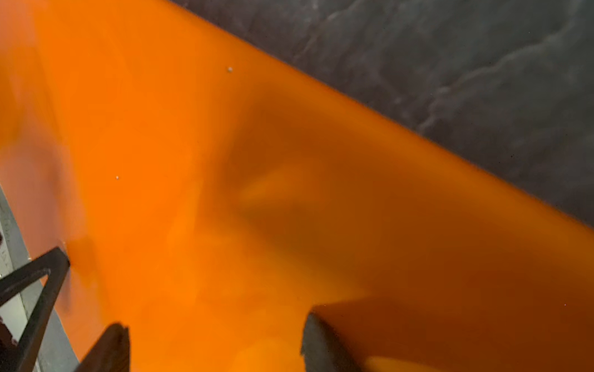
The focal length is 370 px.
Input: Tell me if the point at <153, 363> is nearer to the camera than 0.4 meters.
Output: yes
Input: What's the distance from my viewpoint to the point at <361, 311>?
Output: 0.085 meters
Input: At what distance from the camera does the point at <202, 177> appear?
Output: 0.108 meters
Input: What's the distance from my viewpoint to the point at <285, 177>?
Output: 0.089 meters
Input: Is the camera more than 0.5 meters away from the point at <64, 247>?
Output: no
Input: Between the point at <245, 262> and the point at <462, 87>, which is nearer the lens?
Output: the point at <462, 87>
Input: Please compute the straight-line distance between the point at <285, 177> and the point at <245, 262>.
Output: 0.030 meters
